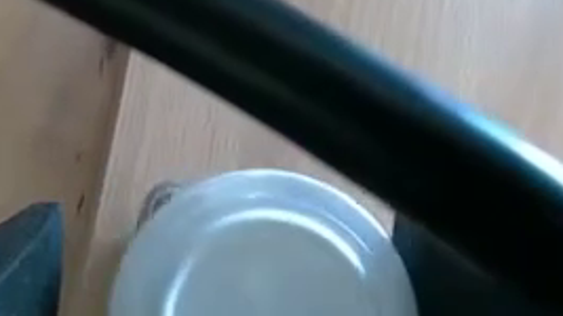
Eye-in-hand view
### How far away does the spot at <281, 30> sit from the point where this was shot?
About 45 millimeters

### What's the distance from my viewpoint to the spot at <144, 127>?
About 203 millimeters

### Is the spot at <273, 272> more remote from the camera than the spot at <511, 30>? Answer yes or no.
No

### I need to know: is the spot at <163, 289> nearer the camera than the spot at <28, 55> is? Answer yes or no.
Yes

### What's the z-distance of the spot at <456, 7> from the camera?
About 254 millimeters

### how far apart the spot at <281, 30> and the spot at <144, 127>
About 164 millimeters

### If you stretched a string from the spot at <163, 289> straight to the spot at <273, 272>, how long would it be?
About 15 millimeters

